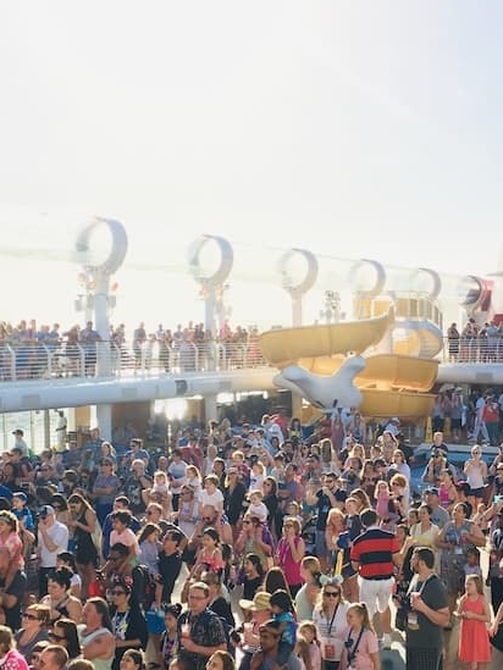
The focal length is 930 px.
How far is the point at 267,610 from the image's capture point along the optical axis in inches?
251

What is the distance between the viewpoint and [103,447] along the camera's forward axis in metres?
14.3

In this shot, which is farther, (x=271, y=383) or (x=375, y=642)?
(x=271, y=383)

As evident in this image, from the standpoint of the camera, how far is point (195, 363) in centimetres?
2472

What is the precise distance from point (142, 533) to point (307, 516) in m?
3.05

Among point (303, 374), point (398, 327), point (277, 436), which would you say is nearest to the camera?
point (277, 436)

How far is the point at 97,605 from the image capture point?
635 centimetres

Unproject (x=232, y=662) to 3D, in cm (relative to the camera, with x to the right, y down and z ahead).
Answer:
(-12, 205, 569)

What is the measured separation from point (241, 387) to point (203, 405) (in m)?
1.13

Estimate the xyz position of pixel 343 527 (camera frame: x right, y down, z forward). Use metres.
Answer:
(0.99, 2.07, 9.84)

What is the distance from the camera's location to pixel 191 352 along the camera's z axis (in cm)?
2475

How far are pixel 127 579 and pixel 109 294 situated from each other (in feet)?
54.5

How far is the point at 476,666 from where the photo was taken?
310 inches

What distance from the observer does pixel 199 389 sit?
23.2 metres

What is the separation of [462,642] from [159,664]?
8.74 feet

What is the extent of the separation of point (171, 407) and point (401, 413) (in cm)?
598

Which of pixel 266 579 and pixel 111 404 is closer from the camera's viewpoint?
pixel 266 579

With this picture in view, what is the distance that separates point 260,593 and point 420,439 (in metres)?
17.8

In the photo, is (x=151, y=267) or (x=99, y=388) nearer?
(x=99, y=388)

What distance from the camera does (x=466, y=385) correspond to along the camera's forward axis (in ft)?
88.7

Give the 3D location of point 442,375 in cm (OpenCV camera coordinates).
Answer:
(534, 113, 2578)

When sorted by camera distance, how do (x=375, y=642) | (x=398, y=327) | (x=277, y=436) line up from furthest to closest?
(x=398, y=327) > (x=277, y=436) > (x=375, y=642)

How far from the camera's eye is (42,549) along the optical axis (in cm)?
907
